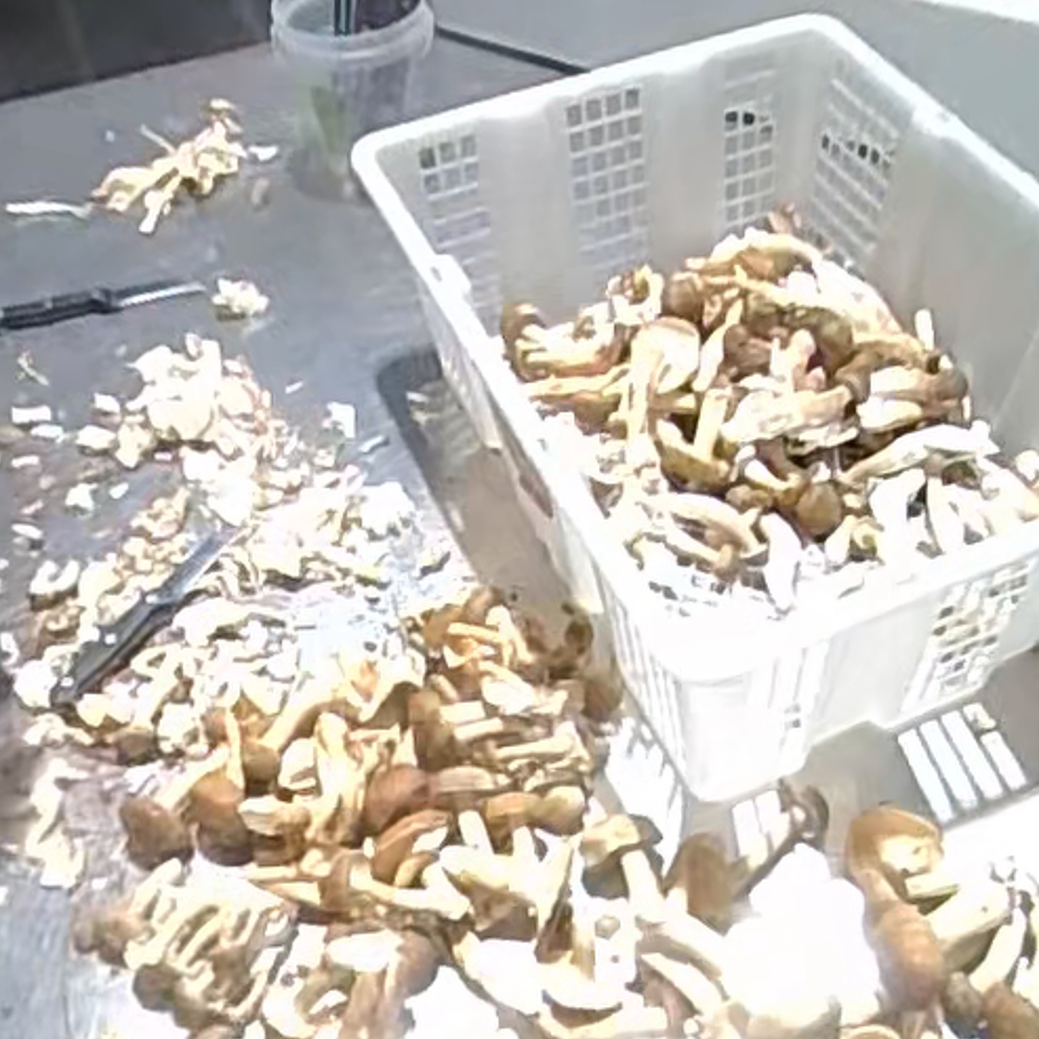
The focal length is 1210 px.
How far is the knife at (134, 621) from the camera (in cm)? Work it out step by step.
Edge pixels: (51, 709), (234, 530)
True span across the view ≈ 15.4 cm
Span in the image = √((234 - 51)² + (709 - 530)²) = 256 px
Distance = focal length × true span / span in the image = 1210 × 15.4 / 256 = 72.8 cm
